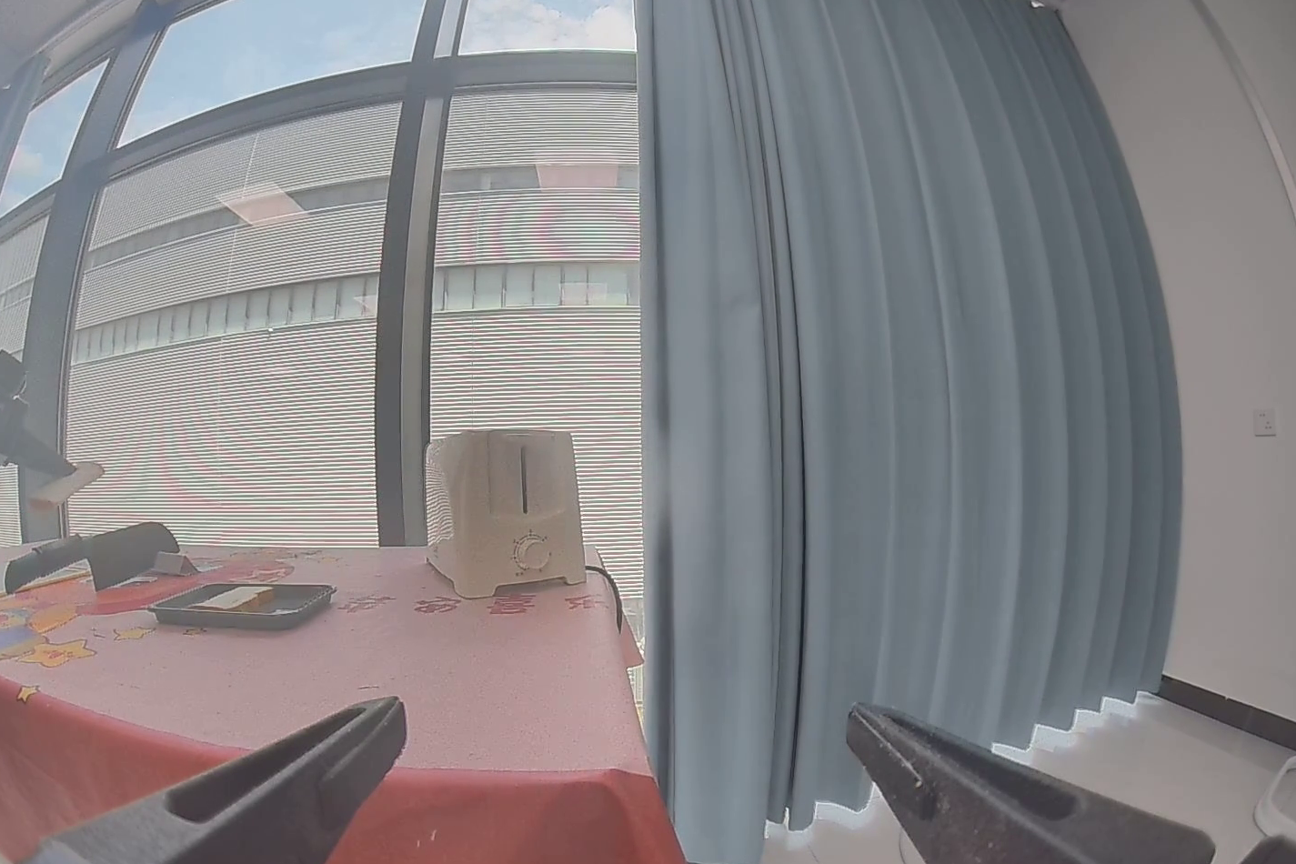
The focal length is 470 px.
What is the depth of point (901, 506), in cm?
95.8
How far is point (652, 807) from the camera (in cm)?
17.1
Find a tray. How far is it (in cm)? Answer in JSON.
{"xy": [281, 615], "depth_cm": 32.0}
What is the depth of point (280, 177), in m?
1.03
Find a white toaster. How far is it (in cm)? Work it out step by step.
Pixel: (499, 488)
Edges: (494, 430), (508, 584)
Apparent size = √((508 - 494)² + (584 - 430)²) = 155 px
Actual size ≈ 15.1 cm
Distance from the camera = focal length × actual size / apparent size = 470 × 15.1 / 155 = 45.8 cm
